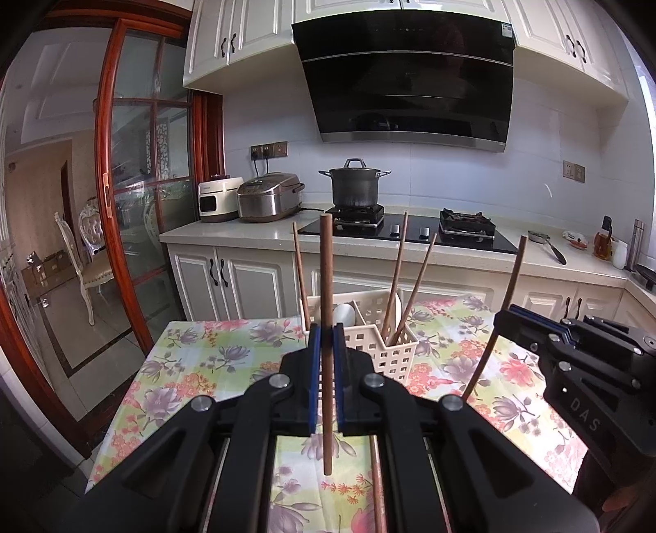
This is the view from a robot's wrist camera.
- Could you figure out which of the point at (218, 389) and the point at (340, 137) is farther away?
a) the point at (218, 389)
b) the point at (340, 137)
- b
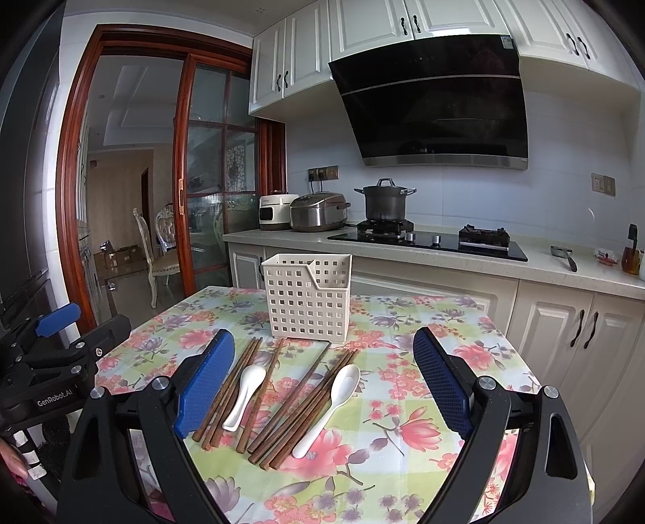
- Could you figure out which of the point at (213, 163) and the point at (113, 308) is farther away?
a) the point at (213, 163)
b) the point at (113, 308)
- b
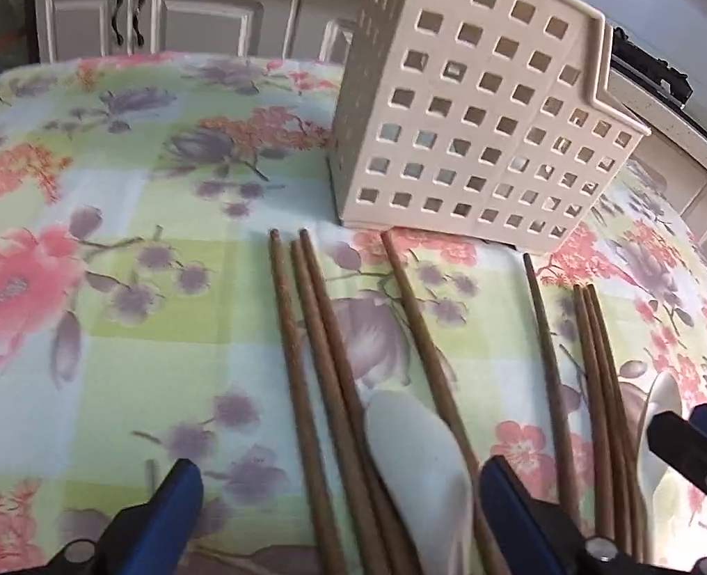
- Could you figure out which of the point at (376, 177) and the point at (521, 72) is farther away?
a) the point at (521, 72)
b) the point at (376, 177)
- b
